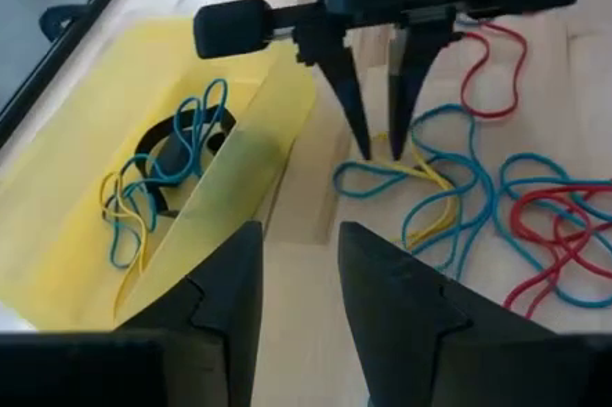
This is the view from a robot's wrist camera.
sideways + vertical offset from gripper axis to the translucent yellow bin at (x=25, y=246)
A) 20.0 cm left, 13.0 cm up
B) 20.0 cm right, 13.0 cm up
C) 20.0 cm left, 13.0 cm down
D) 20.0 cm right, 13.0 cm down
C) 20.0 cm left, 13.0 cm down
